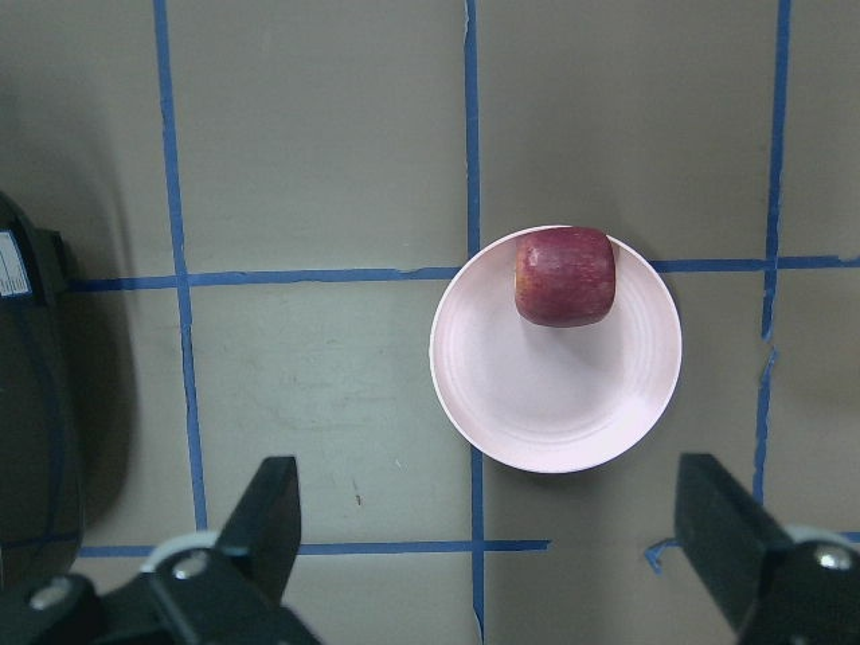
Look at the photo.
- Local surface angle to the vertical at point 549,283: 68 deg
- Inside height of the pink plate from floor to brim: 0.02 m
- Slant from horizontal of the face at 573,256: 31 deg
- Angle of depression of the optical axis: 81 deg
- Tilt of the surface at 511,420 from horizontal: 16 deg
